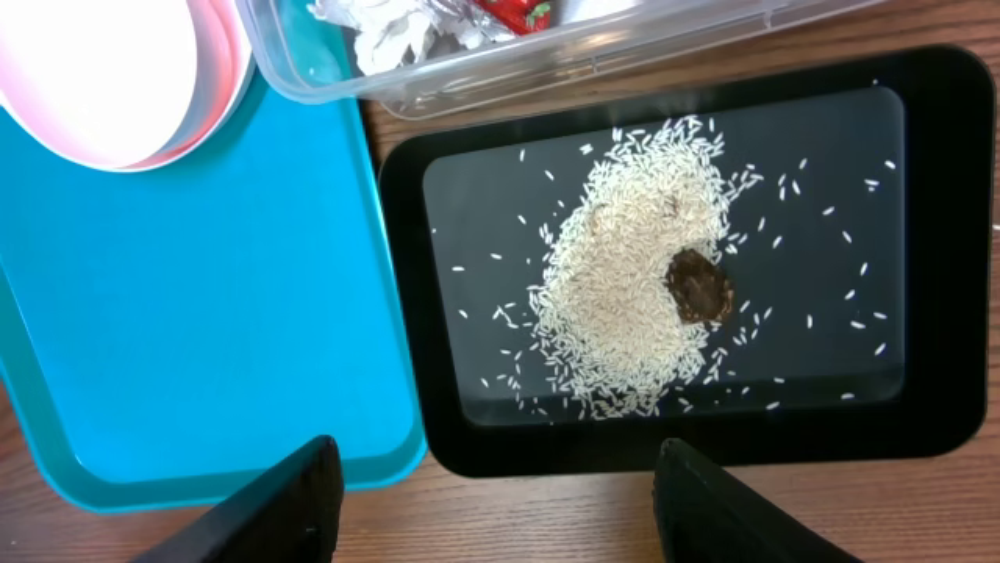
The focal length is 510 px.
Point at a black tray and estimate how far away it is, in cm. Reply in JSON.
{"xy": [914, 413], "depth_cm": 26.2}
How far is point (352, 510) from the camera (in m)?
0.35
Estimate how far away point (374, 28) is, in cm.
23.3
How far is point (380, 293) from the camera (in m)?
0.31
